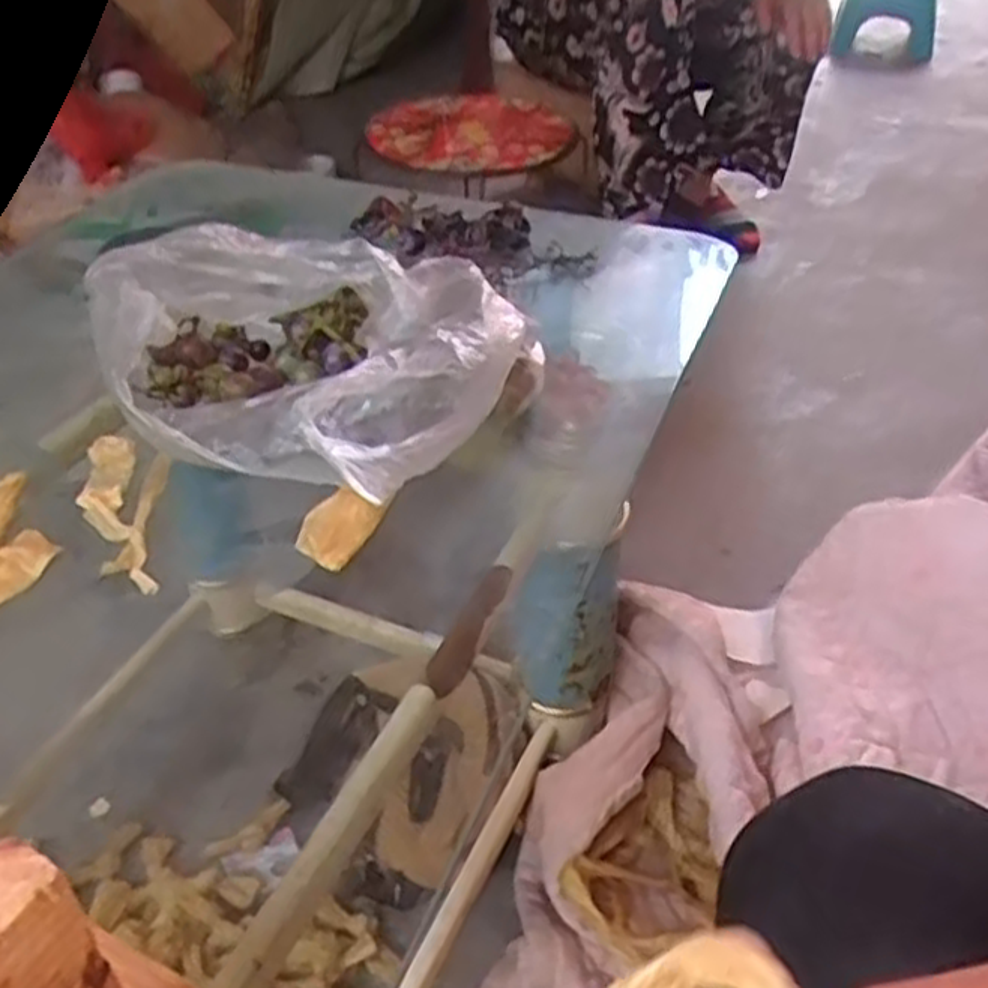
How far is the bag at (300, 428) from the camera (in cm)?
54.1
